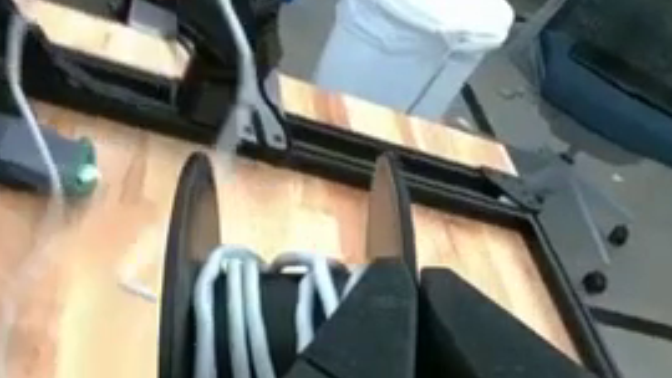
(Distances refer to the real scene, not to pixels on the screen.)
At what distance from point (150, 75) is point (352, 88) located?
1235 mm

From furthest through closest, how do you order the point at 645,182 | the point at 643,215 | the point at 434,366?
the point at 645,182, the point at 643,215, the point at 434,366

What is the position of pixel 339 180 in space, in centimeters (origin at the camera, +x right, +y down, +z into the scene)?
(0.4, -0.9, 80.1)

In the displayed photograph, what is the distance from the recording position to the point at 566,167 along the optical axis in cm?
259.7

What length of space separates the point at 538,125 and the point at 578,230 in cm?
61.3

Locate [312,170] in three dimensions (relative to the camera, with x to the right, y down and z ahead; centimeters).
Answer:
(-2.3, -1.9, 78.9)

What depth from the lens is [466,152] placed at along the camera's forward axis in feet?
3.155

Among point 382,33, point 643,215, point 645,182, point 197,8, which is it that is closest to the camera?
point 197,8

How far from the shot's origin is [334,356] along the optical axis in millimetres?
77

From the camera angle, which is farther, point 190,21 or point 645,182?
point 645,182

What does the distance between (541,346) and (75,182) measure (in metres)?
0.572

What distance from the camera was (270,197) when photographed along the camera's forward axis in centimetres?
73.2

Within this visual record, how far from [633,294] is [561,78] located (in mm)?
758

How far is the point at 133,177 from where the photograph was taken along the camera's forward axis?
67.5 centimetres

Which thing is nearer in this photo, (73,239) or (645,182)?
(73,239)

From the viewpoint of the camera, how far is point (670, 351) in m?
2.331

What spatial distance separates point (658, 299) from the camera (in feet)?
8.308

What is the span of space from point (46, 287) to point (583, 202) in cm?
234.2

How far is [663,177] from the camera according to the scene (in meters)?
3.332

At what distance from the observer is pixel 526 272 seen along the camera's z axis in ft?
2.678

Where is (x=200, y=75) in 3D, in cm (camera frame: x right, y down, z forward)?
(-12.2, -10.3, 72.7)

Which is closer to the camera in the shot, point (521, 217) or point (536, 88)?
point (521, 217)

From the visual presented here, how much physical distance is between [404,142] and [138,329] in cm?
43.8
